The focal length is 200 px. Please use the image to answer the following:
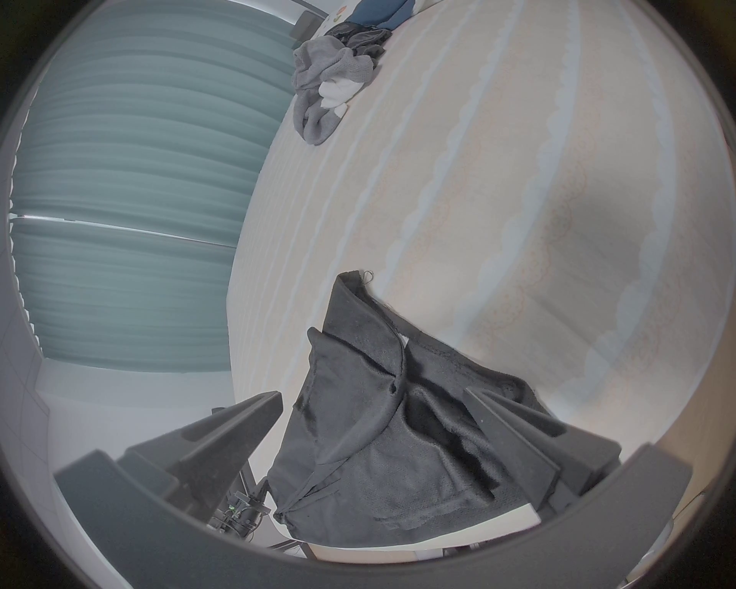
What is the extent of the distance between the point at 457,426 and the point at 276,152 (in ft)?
3.281

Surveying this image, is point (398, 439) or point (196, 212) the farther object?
point (196, 212)

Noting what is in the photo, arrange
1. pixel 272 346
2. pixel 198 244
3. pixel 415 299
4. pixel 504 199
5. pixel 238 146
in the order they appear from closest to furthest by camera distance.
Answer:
pixel 504 199, pixel 415 299, pixel 272 346, pixel 238 146, pixel 198 244

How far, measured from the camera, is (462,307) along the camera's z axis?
11.9 centimetres

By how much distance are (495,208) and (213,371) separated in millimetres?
2950

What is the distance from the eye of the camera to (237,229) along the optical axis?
4.194 feet

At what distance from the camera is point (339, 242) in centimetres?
22.7

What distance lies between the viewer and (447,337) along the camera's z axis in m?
0.125

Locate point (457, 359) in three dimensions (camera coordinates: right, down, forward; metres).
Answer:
(0.056, 0.040, 0.115)

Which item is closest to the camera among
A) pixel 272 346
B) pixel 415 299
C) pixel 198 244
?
pixel 415 299

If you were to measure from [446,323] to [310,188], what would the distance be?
0.312m

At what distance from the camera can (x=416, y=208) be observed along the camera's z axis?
0.153 metres

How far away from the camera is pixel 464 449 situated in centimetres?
9.1

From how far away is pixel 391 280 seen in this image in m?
0.166

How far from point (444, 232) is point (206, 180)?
1.582 meters

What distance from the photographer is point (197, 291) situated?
1387mm

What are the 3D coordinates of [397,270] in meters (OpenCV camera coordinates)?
(0.025, -0.020, 0.161)

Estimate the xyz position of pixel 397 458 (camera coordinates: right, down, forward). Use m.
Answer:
(0.022, 0.120, 0.121)

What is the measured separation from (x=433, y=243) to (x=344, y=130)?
26.5 centimetres

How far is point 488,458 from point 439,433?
0.033 metres

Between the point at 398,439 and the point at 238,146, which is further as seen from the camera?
the point at 238,146

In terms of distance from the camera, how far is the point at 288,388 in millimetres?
300

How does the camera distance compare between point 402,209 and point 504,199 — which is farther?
point 402,209
